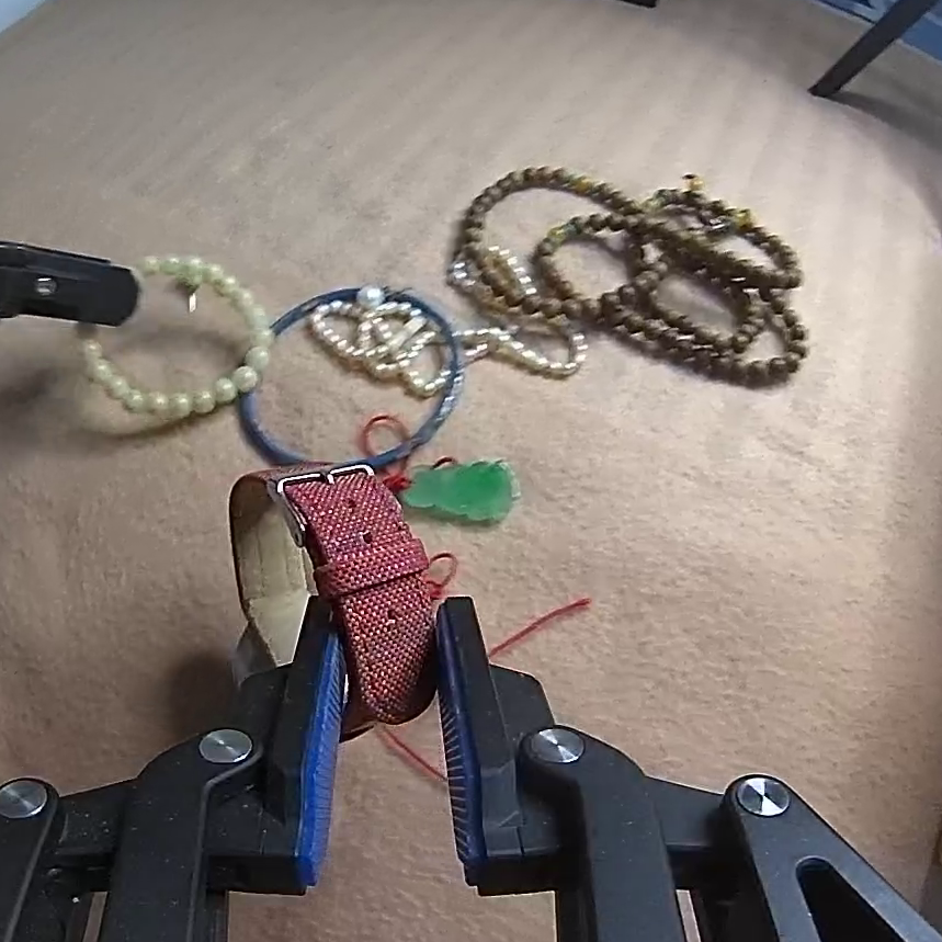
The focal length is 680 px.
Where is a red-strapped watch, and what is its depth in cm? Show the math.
Pixel: (327, 533)
Edges: (314, 469), (360, 729)
Apparent size = √((360 − 314)² + (729 − 469)²) = 264 px
Actual size ≈ 4.8 cm
Depth = focal length × actual size ÷ apparent size = 680 × 4.8 ÷ 264 = 12.4 cm
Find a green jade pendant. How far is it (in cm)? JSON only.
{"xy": [461, 488], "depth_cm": 18.4}
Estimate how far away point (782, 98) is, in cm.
27.0
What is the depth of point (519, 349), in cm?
20.5
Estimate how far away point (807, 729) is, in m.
0.141
